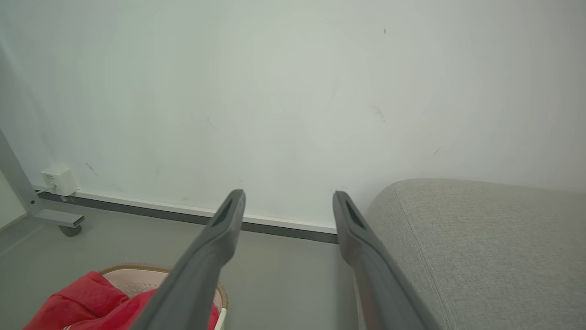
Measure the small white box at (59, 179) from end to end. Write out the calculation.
Physical size ≈ 10.4 cm
Edges: (54, 167), (65, 195)
Size in the image = sqrt((65 - 54)^2 + (195 - 167)^2) = 30 px
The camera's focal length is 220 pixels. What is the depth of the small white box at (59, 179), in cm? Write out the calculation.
Distance = focal length * physical size / size in the image = 220 * 10.4 / 30 = 76.3 cm
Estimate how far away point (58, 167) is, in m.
0.76
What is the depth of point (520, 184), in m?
0.54
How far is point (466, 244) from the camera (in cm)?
27.9
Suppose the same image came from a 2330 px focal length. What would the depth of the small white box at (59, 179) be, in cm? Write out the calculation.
Distance = focal length * physical size / size in the image = 2330 * 10.4 / 30 = 807.7 cm
